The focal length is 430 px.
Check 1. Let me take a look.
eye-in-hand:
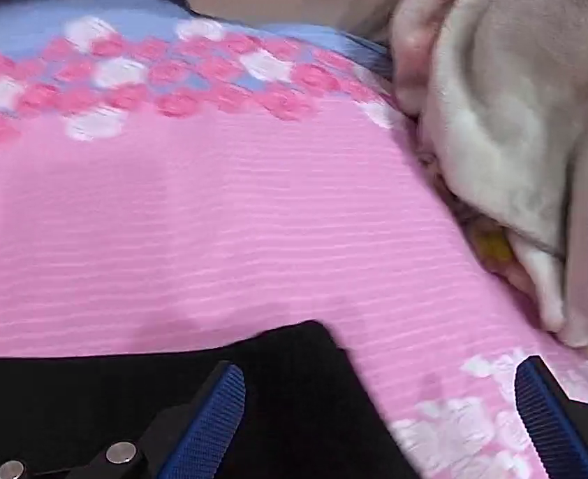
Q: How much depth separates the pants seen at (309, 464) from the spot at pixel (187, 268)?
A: Approx. 59 millimetres.
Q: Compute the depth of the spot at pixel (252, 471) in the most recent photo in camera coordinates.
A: Approx. 126 millimetres.
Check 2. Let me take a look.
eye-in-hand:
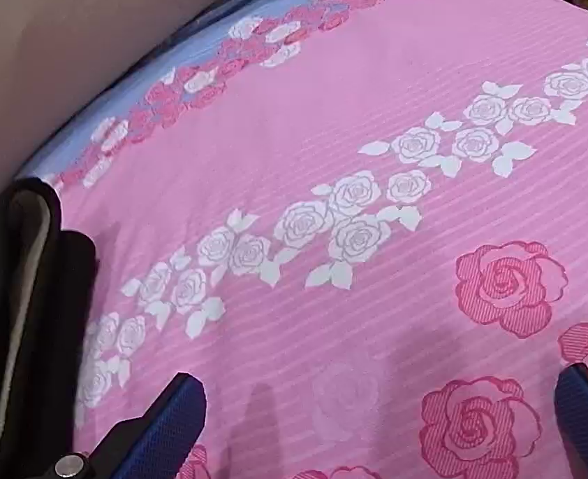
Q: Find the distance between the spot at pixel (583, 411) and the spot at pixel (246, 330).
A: Approx. 124 millimetres.
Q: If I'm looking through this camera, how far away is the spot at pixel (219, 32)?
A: Approx. 440 millimetres.
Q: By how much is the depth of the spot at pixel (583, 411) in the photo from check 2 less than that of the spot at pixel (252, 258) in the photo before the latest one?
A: 117 millimetres.
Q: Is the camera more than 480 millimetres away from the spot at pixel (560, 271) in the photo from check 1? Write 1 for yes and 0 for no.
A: 0
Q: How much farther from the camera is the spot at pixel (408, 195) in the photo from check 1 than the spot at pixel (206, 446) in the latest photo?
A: 102 millimetres.
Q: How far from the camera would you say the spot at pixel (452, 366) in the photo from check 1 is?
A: Approx. 176 millimetres.
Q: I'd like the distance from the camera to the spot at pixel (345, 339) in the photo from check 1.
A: Approx. 178 millimetres.
